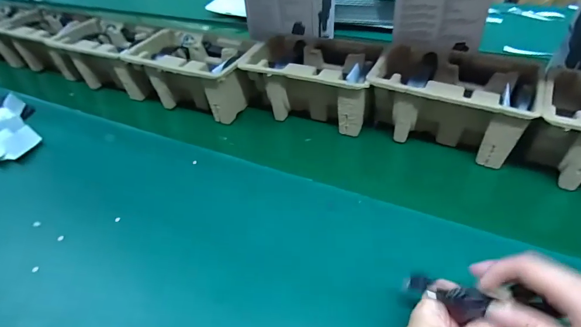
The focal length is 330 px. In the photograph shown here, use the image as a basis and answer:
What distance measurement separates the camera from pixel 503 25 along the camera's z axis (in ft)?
2.92

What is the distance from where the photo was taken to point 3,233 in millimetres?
463

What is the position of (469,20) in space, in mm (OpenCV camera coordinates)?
(306, -244, 571)

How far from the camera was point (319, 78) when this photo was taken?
51.6cm

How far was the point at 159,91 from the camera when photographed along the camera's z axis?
0.65 meters

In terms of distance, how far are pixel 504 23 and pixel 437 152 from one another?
23.64 inches

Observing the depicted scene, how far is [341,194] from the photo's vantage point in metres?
0.47

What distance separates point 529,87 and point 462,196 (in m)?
0.18

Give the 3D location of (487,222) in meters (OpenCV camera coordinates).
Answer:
(0.305, 0.091, 0.520)

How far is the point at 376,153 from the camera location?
23.29 inches

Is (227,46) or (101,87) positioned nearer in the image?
(227,46)

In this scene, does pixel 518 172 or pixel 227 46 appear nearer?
pixel 518 172

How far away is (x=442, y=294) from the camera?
0.29 metres

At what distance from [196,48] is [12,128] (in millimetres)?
355

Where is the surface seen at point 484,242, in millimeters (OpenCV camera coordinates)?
(246, 100, 424)

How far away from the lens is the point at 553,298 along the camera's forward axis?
228 mm

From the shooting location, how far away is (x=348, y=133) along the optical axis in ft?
1.86

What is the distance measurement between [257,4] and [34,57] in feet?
1.92

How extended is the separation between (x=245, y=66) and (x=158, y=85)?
0.20m

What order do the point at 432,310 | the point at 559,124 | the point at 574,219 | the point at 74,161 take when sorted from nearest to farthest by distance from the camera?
the point at 432,310 < the point at 559,124 < the point at 574,219 < the point at 74,161

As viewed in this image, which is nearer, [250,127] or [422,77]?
[422,77]

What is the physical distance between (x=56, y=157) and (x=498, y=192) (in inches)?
28.60

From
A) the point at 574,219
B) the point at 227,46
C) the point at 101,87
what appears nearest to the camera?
the point at 574,219
